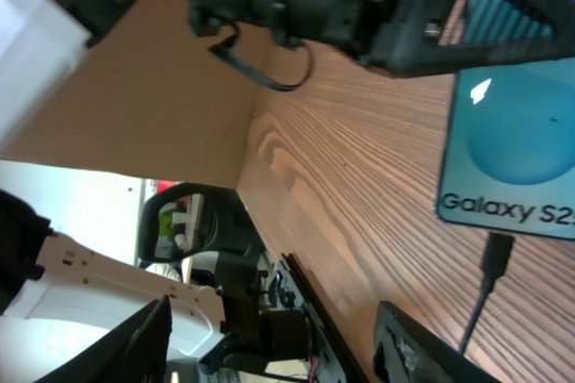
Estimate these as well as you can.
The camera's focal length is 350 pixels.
Operator: need to line the fingers up with the phone @ (x=532, y=133), which way, left or right?
Robot: Right, judging by the image.
Operator: How far forward is the phone @ (x=532, y=133), measured from the fingertips along where the gripper points?
Robot: 8.9 centimeters ahead.
Operator: My hand camera: how far up or down to the phone @ (x=532, y=133) from my aim?
Robot: Roughly 2.8 centimeters up.
